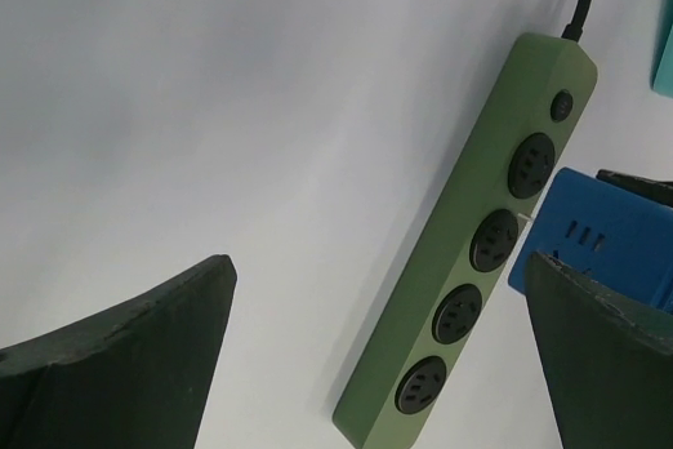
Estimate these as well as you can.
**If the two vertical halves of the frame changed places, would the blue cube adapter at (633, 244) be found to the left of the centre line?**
yes

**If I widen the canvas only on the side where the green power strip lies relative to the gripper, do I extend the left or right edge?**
right

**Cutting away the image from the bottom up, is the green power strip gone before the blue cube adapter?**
no

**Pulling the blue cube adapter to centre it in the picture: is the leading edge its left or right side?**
left

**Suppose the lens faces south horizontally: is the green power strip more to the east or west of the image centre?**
west

